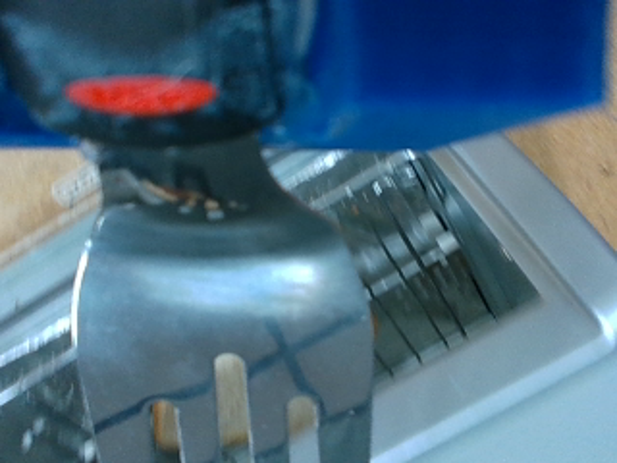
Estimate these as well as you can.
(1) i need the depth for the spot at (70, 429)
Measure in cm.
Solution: 37.1 cm
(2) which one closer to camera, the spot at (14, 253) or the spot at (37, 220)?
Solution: the spot at (14, 253)
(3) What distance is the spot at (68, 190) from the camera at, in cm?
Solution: 30.4 cm
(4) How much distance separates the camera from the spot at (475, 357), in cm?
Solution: 19.7 cm
